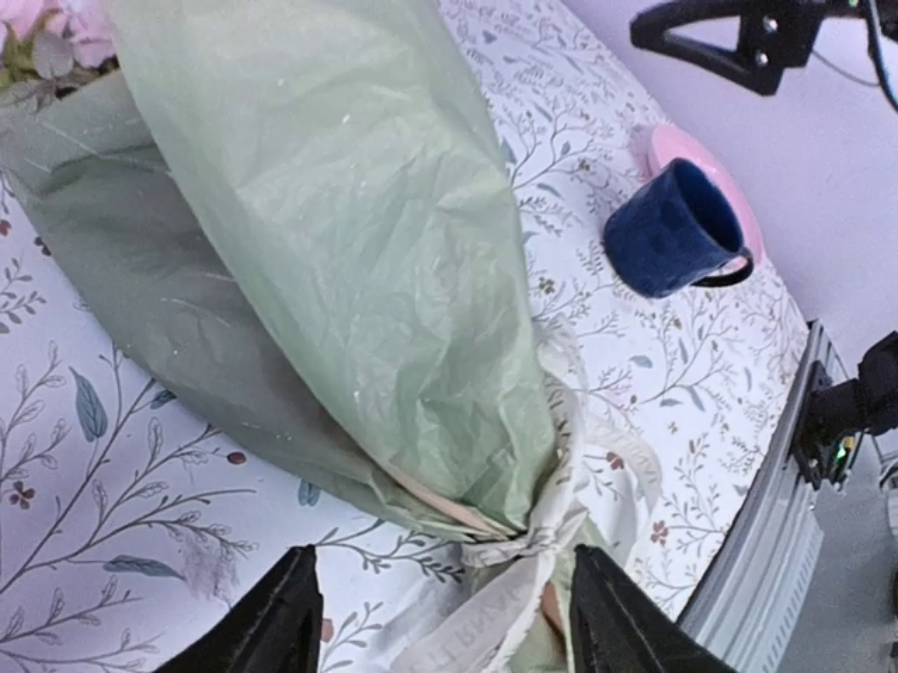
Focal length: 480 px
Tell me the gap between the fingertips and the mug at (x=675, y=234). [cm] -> 29.1
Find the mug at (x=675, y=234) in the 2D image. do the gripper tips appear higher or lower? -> lower
